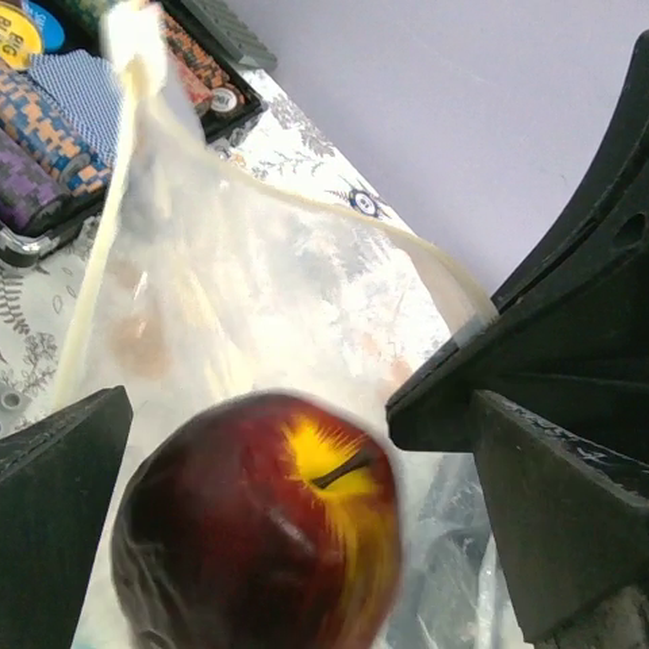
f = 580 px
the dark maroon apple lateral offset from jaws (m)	0.008 to the left
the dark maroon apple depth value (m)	0.119
